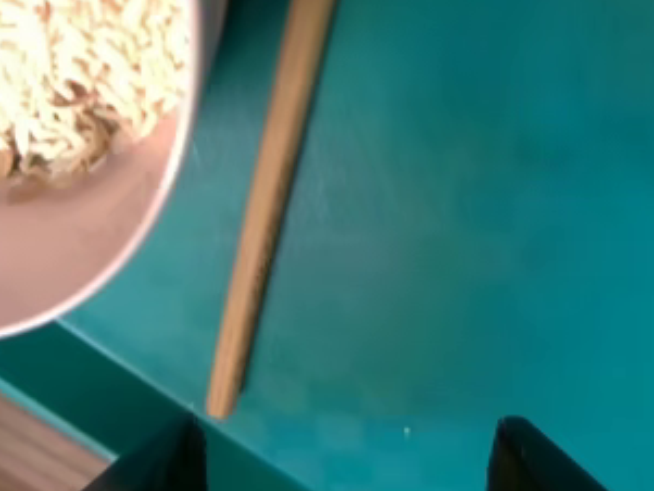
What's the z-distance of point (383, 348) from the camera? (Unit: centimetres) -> 16.0
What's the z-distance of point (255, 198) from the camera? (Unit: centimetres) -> 14.4
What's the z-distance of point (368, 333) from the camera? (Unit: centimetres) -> 15.9
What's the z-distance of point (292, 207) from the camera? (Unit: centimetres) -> 14.5
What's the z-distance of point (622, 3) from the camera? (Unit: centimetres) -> 11.3
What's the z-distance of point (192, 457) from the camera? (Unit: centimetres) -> 9.2
